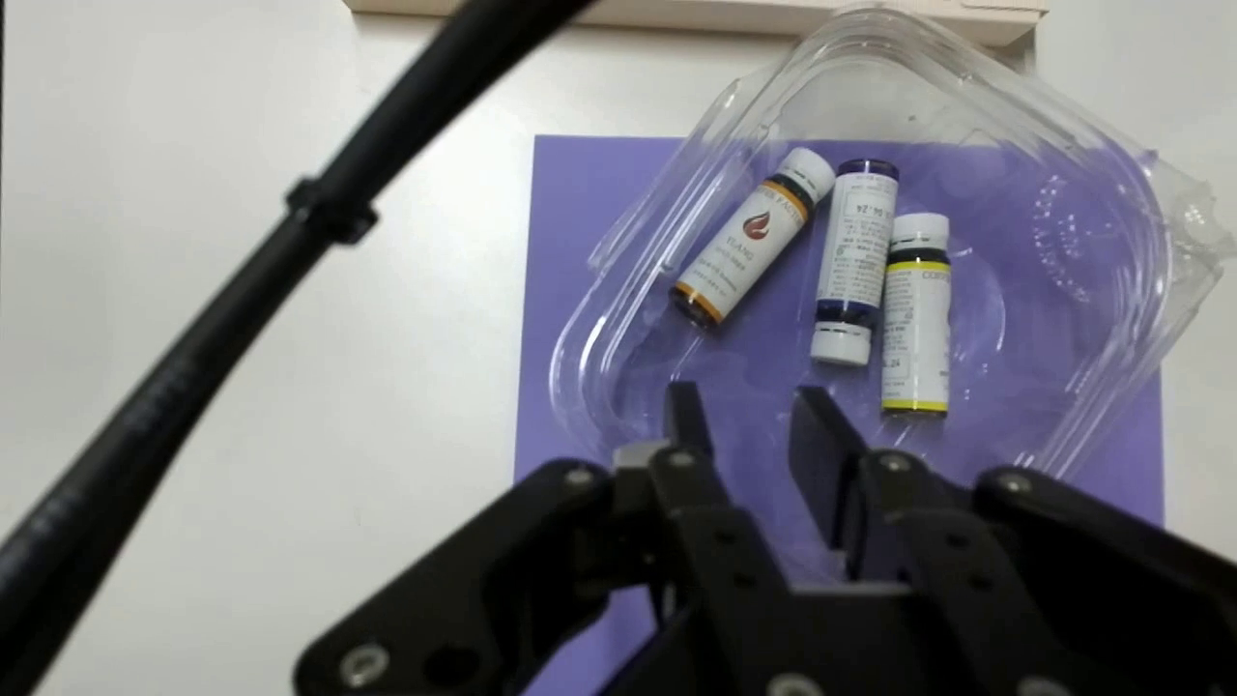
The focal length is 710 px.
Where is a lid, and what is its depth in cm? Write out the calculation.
Position in the image: (805, 165)
Endpoints: (787, 154), (830, 190)
Size in the image = sqrt((830 - 787)**2 + (190 - 154)**2) = 56 px
Real size ~ 2.2 cm
Distance = focal length * real size / size in the image = 710 * 2.2 / 56 = 27.9 cm
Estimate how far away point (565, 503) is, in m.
0.112
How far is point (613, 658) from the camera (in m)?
0.281
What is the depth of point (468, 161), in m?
0.300
